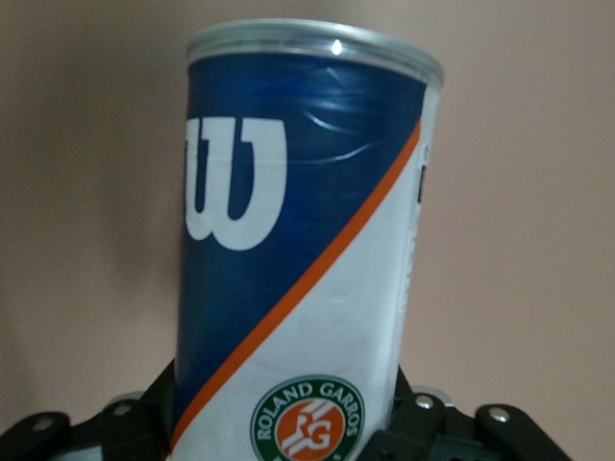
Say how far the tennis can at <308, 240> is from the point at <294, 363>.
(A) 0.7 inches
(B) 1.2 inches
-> B
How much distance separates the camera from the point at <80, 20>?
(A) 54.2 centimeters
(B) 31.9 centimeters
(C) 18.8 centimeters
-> C
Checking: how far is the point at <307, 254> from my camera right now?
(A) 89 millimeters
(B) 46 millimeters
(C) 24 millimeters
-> A
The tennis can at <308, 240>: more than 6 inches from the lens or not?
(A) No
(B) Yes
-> A
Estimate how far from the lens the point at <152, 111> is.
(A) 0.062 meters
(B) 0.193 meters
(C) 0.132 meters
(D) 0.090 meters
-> B
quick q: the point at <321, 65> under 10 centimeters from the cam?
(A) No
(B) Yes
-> B
